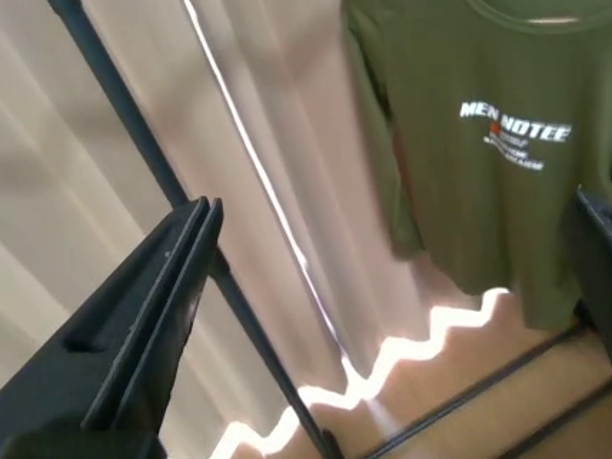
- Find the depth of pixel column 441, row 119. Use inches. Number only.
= 24.1
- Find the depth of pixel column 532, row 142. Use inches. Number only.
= 21.5
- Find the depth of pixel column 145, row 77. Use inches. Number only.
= 24.3
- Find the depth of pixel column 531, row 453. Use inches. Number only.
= 37.6
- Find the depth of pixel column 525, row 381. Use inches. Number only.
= 42.0
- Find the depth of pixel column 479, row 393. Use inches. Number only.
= 42.6
